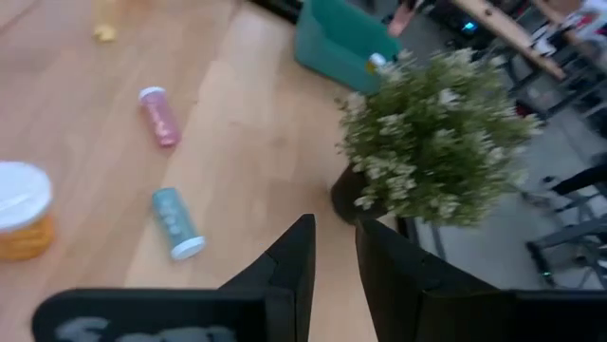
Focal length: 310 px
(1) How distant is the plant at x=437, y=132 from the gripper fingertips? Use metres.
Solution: 0.176 metres
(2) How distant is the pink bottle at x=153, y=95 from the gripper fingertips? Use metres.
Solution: 0.289 metres
